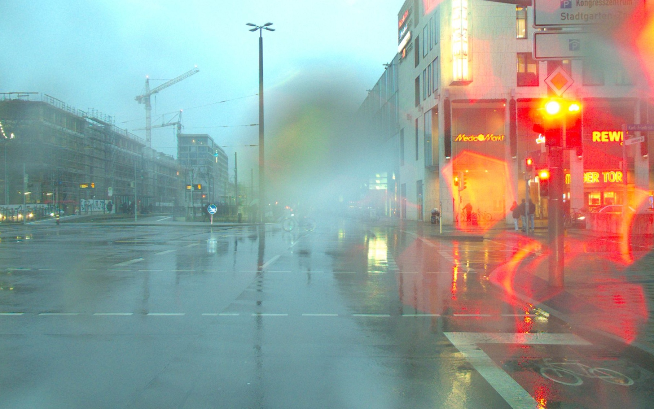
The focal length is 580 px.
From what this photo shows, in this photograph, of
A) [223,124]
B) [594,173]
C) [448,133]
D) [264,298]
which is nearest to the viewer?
[264,298]

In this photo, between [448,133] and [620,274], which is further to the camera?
[448,133]

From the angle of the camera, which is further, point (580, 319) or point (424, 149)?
point (424, 149)

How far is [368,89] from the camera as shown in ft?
184

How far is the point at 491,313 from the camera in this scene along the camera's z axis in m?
8.12

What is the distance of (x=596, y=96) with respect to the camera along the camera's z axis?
4513 centimetres

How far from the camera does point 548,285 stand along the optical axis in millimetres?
10605

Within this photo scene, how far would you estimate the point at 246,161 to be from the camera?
3946cm

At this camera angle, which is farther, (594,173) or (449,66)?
(594,173)

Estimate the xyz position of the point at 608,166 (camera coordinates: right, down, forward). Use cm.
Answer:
(2372, -301, 4876)

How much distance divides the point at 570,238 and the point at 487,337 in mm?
18143

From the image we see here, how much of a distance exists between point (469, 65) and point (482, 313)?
4821 mm

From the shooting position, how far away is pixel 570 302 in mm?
8977

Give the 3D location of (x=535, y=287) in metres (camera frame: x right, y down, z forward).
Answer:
(3.84, 1.45, 10.69)

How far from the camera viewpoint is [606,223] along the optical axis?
2562 centimetres

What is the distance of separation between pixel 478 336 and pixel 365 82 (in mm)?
50848

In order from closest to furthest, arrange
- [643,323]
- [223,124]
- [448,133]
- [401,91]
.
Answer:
[643,323]
[223,124]
[448,133]
[401,91]

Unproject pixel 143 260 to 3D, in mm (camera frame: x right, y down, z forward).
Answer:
(-4693, 1349, 14928)

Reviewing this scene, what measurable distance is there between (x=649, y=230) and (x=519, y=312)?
18748mm

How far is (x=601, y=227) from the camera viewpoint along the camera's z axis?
85.8 ft

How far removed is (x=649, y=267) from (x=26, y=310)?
1214 cm

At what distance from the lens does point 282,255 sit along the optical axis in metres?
16.5

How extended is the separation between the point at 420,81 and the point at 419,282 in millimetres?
17340
